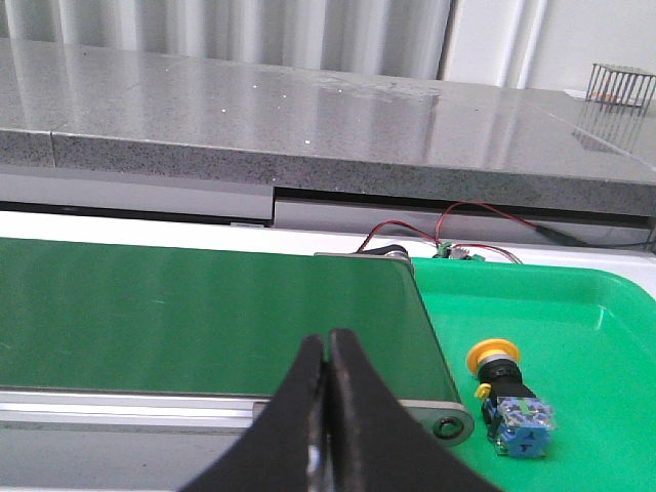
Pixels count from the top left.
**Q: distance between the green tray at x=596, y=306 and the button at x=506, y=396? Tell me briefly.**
About 21 cm apart.

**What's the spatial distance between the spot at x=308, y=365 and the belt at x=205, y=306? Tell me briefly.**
That's roughly 24 cm.

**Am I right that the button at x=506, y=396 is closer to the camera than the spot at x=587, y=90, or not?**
Yes

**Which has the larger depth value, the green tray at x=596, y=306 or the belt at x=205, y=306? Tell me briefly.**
The green tray, by depth.

